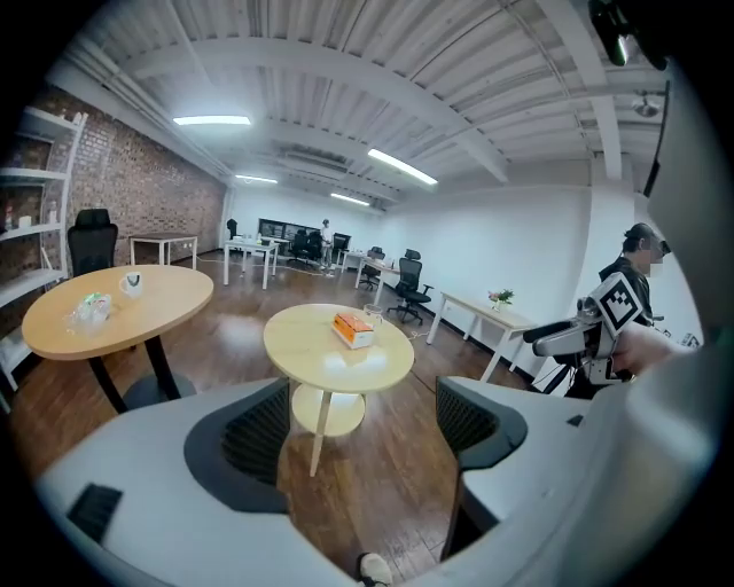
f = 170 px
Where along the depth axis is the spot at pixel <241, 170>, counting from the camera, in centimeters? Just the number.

412.5

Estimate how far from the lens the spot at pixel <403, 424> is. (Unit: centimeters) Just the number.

101.5

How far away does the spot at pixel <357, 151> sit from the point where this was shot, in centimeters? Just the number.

267.4

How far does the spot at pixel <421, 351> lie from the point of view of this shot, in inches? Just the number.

81.3

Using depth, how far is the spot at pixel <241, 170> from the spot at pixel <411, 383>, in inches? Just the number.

273.9

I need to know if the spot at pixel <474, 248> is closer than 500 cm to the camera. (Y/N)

Y

